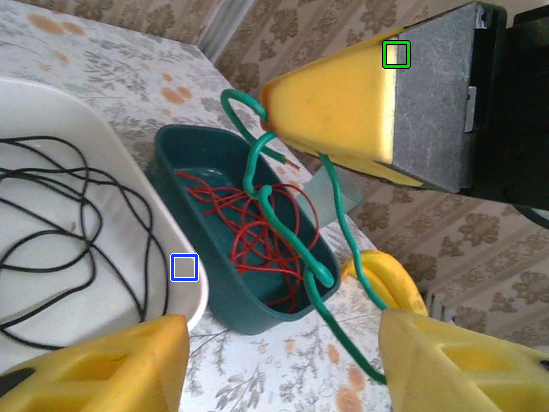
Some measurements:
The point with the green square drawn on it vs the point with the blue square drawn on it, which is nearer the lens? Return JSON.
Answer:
{"value": "point with the green square drawn on it"}
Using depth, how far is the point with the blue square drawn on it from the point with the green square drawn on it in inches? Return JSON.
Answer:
{"value_in": 8.8}
